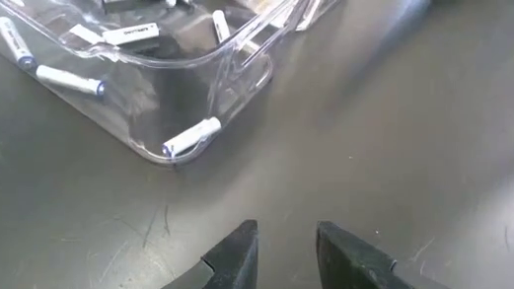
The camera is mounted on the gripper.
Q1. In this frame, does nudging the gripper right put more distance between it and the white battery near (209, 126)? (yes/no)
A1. yes

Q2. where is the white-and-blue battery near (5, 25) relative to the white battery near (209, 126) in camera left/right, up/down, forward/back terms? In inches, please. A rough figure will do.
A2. left 6, up 3, back 0

